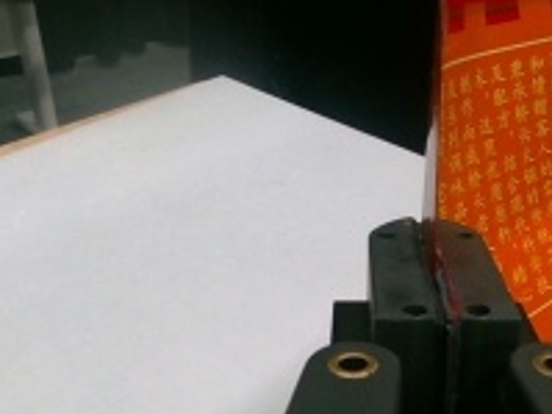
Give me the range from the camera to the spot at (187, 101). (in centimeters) about 58 centimeters
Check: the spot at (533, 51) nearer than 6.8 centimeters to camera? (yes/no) no
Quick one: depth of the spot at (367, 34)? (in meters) about 1.13 meters
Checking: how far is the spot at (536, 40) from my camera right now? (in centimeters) about 13 centimeters
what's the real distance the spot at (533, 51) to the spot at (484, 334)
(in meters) about 0.08 meters
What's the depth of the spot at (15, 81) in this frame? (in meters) about 2.11 meters
